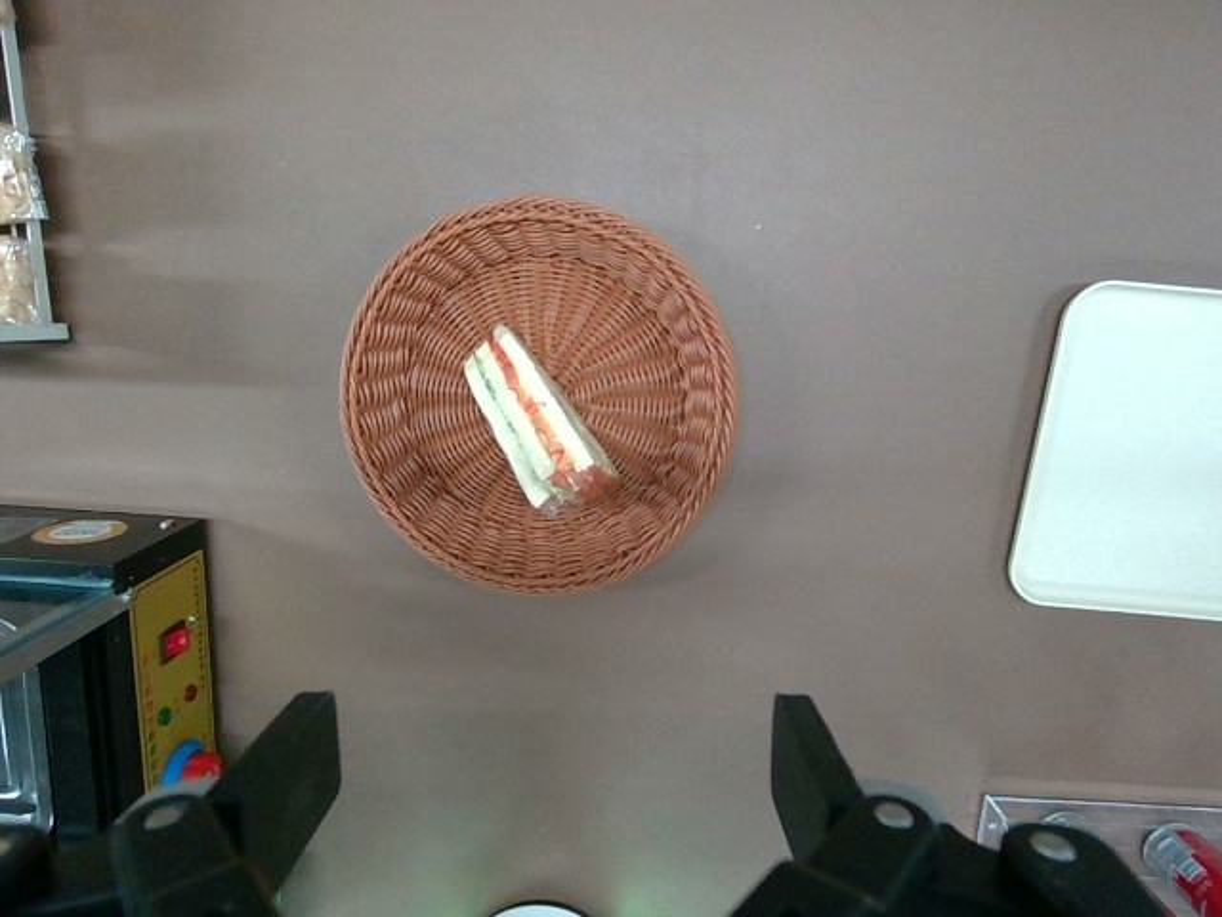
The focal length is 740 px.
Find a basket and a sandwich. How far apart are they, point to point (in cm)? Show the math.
Basket: pixel (405, 469), depth: about 58.8 cm
Sandwich: pixel (537, 423), depth: about 50.5 cm
Difference in the image plane: about 11.8 cm
Depth difference = 58.8 - 50.5 = 8.3 cm
Straight-line distance = sqrt(difference in the image plane^2 + depth difference^2) = sqrt(11.8^2 + 8.3^2) = 14.4 cm
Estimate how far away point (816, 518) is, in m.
0.61
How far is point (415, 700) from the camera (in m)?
0.66
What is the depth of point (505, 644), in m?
0.65
